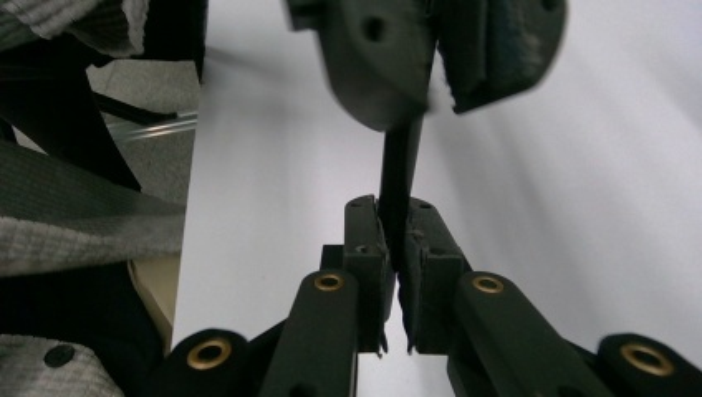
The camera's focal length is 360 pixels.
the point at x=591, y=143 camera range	0.203 meters
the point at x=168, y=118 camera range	0.958 meters
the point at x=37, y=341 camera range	0.229 meters
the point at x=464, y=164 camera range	0.205 meters
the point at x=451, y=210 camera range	0.190 meters
